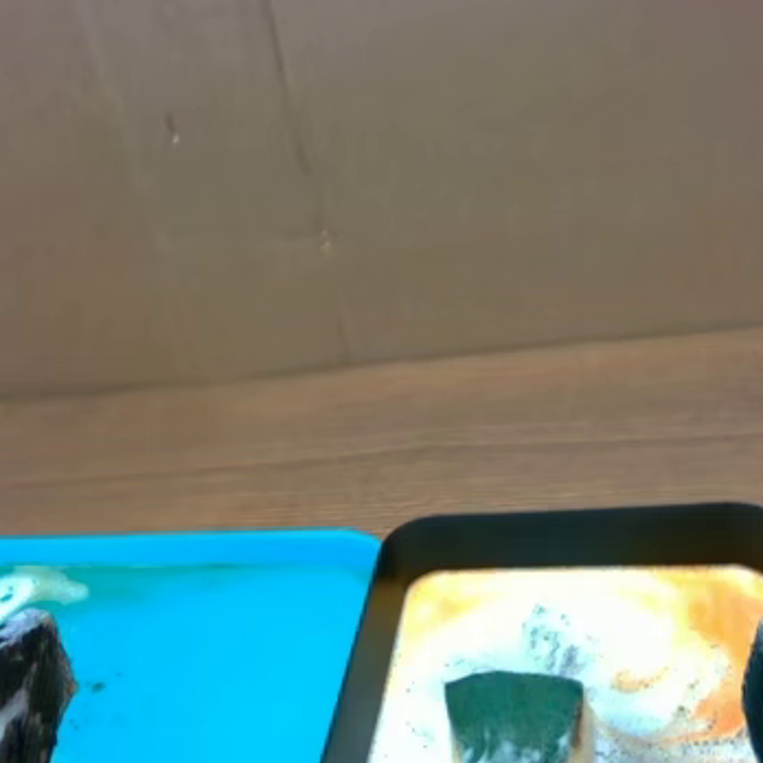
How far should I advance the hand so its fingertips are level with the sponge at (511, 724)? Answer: 11.0 centimeters
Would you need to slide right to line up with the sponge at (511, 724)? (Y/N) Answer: Y
